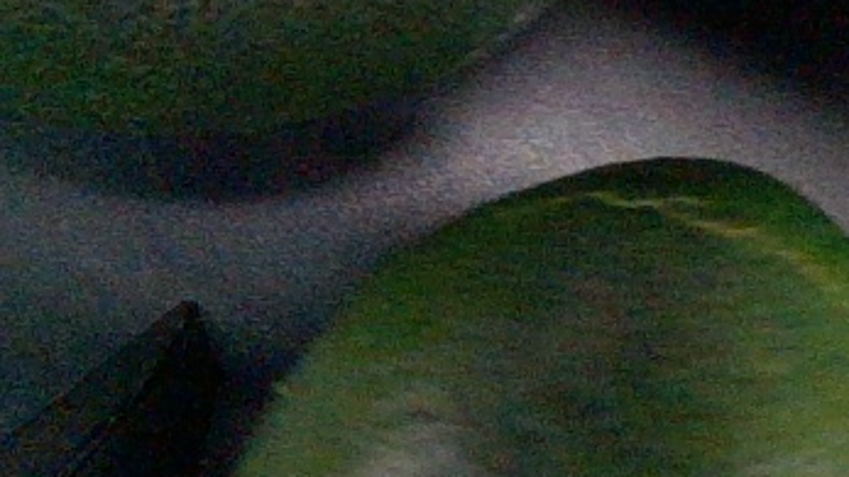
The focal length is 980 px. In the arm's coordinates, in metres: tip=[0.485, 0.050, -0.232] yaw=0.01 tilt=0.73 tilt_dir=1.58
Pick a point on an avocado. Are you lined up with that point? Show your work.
Avocado: pixel (583, 419)
Where the gripper would land if lowered straight down: (586, 327)
Gap right in the image ~ -0.003 m
Gap up in the image ~ -0.005 m
Image right, in the arm's axes = (cos(yaw), sin(yaw)) = (cos(0.01), sin(0.01)) = (1.000, 0.010)
Image up, in the arm's axes = (-sin(yaw), cos(yaw)) = (-0.010, 1.000)
Move = gap right * image right + gap up * image up = -0.003 * (1.000, 0.010) + (-0.005) * (-0.010, 1.000) = (-0.003, -0.005) m
Goal = tip + move = (0.485, 0.050) + (-0.003, -0.005) = (0.482, 0.045) m
Distance to move = sqrt((-0.003)**2 + (-0.005)**2) = 0.006 m
Lined up (within 0.02 m)? 0.006 < 0.02, so yes
